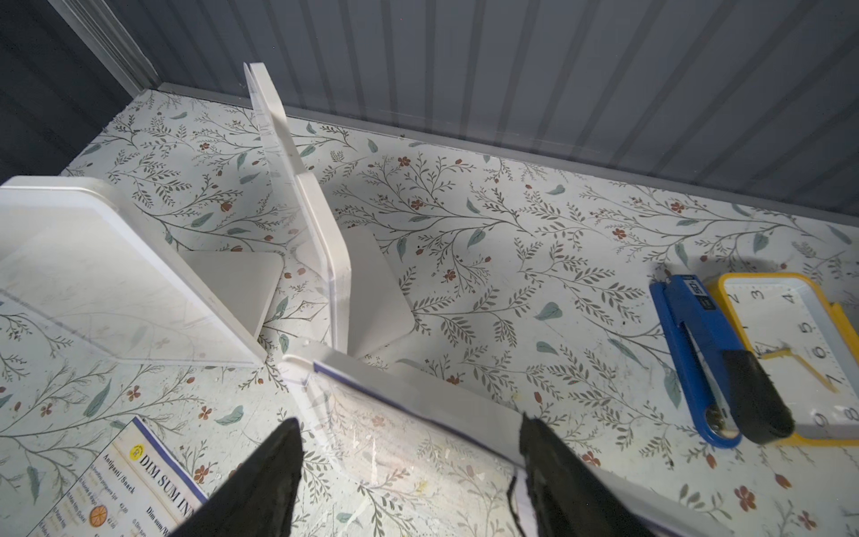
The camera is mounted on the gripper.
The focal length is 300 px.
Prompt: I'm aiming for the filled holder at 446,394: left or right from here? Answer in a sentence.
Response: To center on the filled holder at 446,394, the arm must translate right.

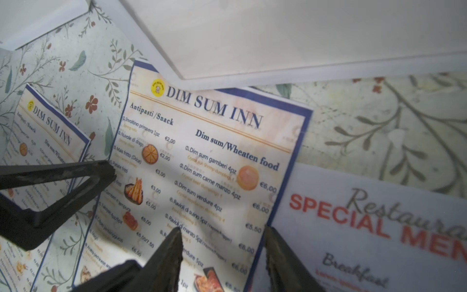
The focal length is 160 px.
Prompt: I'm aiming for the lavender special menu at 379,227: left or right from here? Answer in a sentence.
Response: To center on the lavender special menu at 379,227, the arm must translate right.

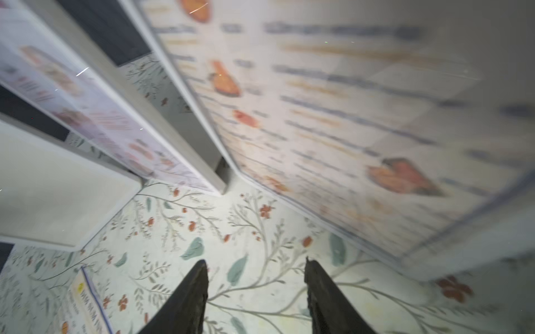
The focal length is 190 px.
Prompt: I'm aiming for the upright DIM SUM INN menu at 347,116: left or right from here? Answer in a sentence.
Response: To center on the upright DIM SUM INN menu at 347,116, the arm must translate right.

